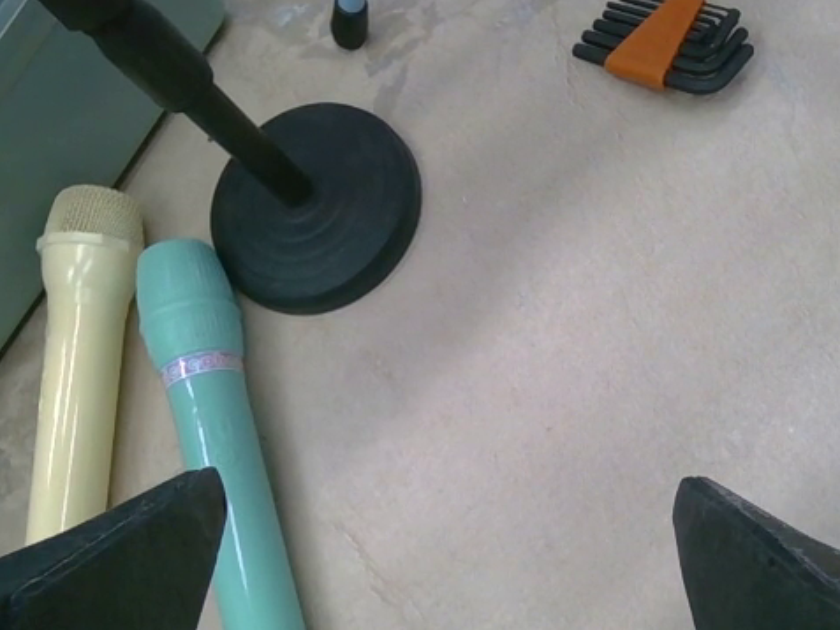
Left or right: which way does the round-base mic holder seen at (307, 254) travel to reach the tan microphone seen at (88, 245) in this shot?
left
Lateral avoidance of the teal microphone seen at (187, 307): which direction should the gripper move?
right
